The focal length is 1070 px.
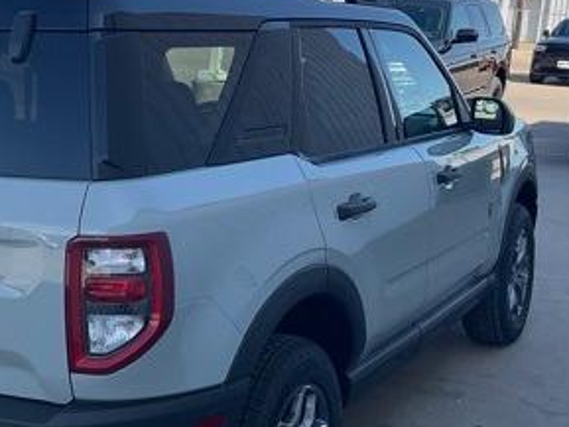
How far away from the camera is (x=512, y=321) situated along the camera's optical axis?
19.4 ft

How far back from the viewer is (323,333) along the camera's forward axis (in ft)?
12.0

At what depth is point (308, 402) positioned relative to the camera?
136 inches

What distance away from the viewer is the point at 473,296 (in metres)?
5.15

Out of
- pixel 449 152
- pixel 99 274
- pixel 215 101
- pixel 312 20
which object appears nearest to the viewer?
pixel 99 274

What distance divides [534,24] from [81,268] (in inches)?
2133

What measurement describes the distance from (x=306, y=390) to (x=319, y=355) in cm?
12

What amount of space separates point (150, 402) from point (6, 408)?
0.38 meters

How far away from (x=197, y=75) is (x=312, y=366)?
983 mm

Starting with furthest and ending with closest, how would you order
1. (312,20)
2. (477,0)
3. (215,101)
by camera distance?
(477,0)
(312,20)
(215,101)

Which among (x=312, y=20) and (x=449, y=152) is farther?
(x=449, y=152)

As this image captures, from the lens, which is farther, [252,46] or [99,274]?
[252,46]

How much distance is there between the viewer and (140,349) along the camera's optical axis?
270 cm

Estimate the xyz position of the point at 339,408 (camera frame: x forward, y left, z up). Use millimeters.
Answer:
(3612, -183, -653)

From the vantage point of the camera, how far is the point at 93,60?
2765 millimetres

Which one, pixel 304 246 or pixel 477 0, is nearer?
pixel 304 246

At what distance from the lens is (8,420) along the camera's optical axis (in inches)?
106

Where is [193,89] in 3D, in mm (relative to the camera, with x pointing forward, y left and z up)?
(3061, 259, 356)

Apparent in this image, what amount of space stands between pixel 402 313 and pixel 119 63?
6.02ft

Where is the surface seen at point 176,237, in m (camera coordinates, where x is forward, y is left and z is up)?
(2.75, 0.28, -0.06)

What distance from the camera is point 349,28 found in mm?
4057

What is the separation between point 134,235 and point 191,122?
1.59 ft

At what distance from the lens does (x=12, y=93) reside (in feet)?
9.27
